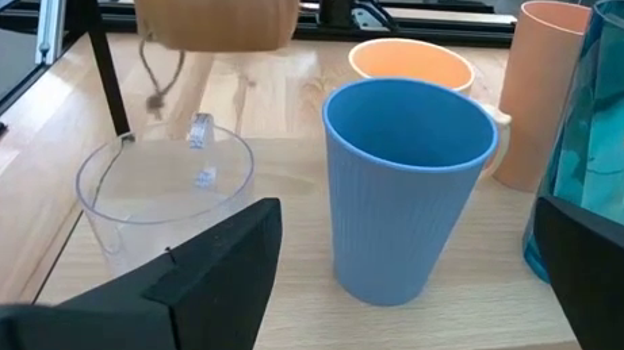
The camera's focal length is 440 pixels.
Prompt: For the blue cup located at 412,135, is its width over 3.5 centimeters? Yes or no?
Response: Yes

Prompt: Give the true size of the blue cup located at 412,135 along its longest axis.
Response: ~11.5 centimeters

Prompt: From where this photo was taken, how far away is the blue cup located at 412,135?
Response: ~24.9 centimeters

